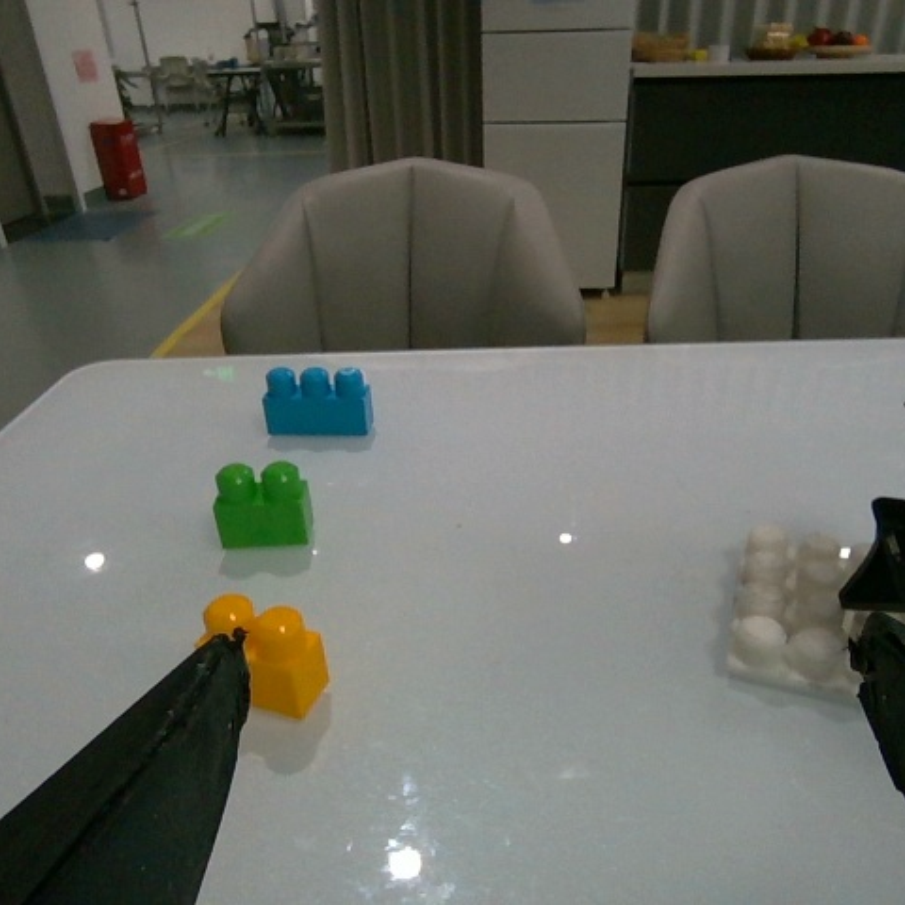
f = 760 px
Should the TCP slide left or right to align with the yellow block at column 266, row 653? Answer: left
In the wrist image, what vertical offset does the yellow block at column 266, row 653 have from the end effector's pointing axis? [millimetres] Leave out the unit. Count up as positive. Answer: -217
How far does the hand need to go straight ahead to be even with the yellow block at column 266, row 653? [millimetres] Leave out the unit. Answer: 218
